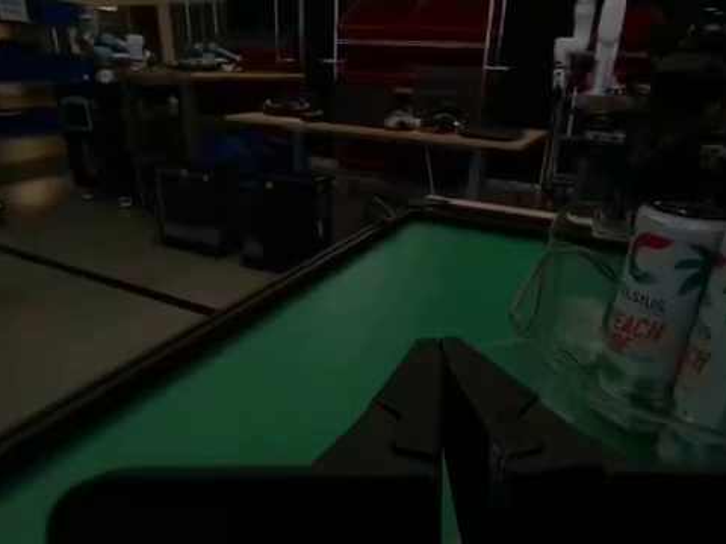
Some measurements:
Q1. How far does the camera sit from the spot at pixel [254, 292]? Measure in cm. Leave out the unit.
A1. 50.5

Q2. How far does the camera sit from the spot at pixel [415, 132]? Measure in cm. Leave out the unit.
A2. 254.5

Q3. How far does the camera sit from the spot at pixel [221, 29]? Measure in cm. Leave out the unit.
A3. 449.0

